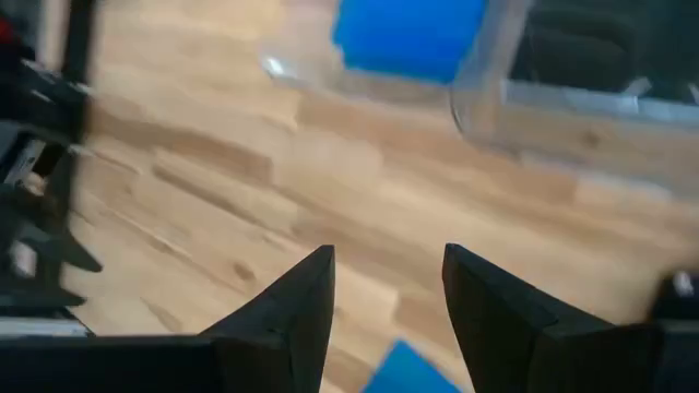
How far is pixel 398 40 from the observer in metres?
0.308

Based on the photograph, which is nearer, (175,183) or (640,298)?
(640,298)

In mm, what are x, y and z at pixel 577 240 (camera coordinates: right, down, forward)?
(178, 34, 280)

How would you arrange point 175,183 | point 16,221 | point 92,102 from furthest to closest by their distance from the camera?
point 92,102 → point 175,183 → point 16,221

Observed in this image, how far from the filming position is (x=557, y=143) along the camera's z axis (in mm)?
284

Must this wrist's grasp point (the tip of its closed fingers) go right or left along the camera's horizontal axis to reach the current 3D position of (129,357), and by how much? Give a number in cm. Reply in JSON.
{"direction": "left", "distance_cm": 3.3}

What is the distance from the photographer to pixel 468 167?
0.317m

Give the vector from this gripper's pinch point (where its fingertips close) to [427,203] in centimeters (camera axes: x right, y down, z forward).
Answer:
(5.8, -1.3, 22.6)

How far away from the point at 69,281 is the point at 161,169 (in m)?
0.345

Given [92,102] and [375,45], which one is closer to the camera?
[375,45]

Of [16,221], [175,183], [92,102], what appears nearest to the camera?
[16,221]

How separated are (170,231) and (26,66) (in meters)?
0.449

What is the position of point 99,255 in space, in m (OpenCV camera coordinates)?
(-0.442, 0.101, 0.603)

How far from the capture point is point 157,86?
0.520 m

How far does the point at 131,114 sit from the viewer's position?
1.817ft

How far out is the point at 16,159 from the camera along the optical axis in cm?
61.4

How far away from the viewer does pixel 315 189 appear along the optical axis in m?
0.394

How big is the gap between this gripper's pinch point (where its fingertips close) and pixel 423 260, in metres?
0.239

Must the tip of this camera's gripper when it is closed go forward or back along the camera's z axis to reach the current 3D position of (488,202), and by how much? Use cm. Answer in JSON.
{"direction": "forward", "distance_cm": 20.1}

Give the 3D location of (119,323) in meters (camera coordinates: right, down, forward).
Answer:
(-0.391, 0.209, 0.579)

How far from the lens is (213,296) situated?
0.472m

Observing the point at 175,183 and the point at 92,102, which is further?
the point at 92,102

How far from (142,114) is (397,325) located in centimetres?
48.9

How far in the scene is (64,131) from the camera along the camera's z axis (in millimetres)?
609

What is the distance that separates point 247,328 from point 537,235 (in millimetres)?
290

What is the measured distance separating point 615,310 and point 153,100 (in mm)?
613

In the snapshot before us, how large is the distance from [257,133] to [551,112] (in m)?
0.316
